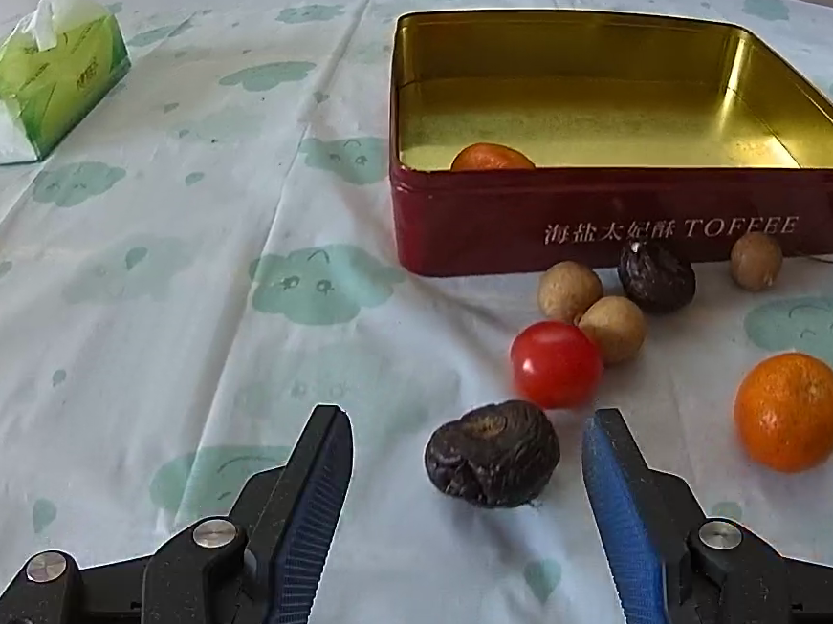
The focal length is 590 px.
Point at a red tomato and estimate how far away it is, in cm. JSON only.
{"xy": [558, 369], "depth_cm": 18.5}
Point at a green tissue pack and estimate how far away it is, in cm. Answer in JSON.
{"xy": [59, 62], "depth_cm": 32.4}
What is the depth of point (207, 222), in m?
0.27
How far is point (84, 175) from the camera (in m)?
0.30
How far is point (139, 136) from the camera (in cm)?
33.0
